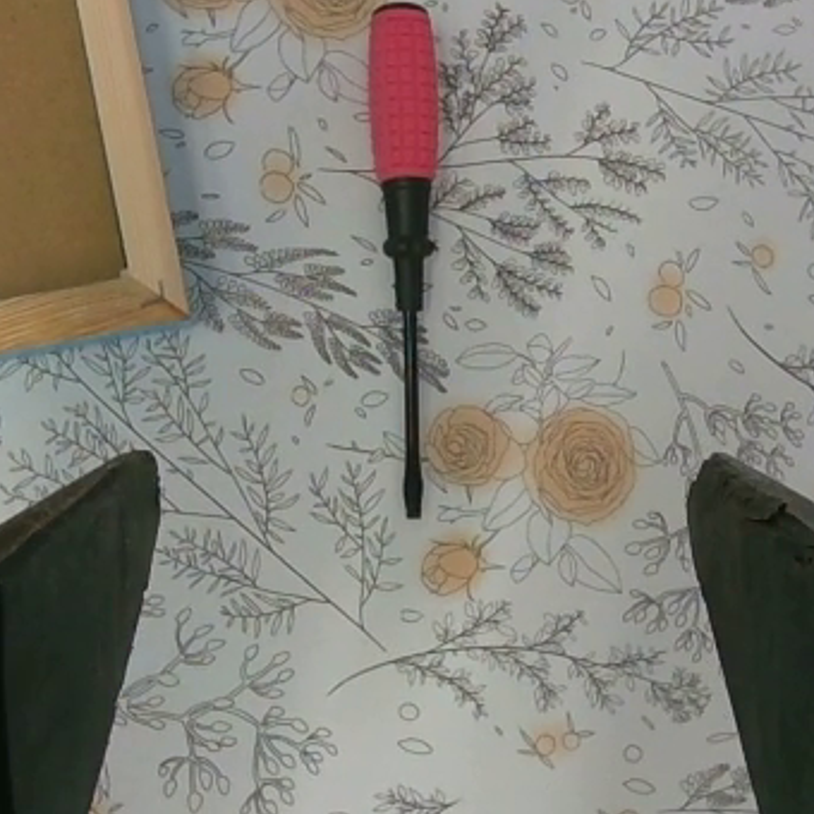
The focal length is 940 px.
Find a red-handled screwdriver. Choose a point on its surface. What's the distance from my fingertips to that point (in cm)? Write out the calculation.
Where the fingertips would meet: at (420, 478), depth ≈ 14.9 cm
Red-handled screwdriver: at (403, 58), depth ≈ 29.1 cm
Forward = object depth − fingertip depth = 29.1 − 14.9 = 14.2 cm
Right of the fingertips ≈ -0.7 cm
Down from the fingertips ≈ -11.3 cm
Straight-line distance = √(forward² + right² + down²) = √(14.2² + (-0.7)² + (-11.3)²) = 18.2 cm
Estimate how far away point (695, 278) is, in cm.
33.3
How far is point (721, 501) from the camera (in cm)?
13.5
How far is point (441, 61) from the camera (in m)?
0.317
